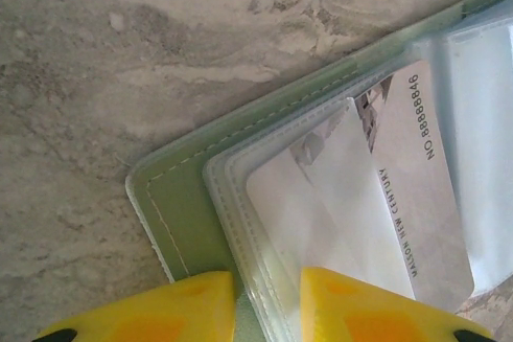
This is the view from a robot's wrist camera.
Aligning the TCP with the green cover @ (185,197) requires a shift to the left.
